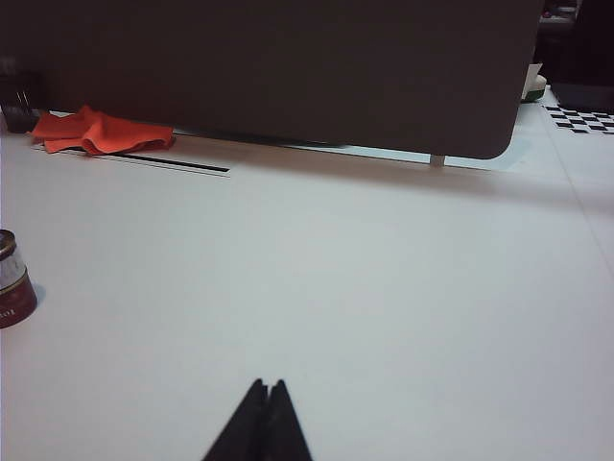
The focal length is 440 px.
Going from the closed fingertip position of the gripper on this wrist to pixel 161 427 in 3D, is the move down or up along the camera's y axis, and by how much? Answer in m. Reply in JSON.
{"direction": "down", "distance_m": 0.101}

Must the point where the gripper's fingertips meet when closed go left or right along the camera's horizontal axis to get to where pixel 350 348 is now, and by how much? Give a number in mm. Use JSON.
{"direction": "right", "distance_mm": 41}

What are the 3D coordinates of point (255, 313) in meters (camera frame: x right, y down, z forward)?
(-0.053, 0.079, 0.409)

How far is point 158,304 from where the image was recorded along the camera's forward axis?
16.51 inches

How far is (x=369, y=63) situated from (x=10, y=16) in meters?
0.689

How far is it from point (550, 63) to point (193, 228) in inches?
124.36

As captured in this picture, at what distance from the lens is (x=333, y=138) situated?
749mm

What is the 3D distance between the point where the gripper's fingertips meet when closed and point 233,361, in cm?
27.7

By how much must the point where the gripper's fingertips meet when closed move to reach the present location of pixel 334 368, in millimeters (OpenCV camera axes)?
(27, 75, 257)

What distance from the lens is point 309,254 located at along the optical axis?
49.7cm

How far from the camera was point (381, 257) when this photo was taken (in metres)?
0.492

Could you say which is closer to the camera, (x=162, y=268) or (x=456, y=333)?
(x=456, y=333)

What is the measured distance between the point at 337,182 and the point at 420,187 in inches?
4.94

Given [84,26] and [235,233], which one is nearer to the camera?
[235,233]

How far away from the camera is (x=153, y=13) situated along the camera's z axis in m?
0.726

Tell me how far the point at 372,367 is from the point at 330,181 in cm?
37.1

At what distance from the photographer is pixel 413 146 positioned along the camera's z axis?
713 millimetres

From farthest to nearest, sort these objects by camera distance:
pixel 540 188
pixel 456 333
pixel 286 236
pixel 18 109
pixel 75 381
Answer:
pixel 18 109 > pixel 540 188 > pixel 286 236 > pixel 456 333 > pixel 75 381

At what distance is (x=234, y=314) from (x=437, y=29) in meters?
0.481

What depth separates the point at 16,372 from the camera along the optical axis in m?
0.347

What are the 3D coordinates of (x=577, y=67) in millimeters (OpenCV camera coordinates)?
(1534, -935, 2537)

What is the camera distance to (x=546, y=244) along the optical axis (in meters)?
0.519

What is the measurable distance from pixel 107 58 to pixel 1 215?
375mm

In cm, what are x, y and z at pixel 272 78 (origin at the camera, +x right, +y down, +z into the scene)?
(-6.5, -24.9, 72.3)

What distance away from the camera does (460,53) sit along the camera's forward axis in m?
0.619

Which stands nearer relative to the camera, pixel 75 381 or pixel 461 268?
pixel 75 381

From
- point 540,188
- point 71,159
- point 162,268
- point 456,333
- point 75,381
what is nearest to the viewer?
point 75,381
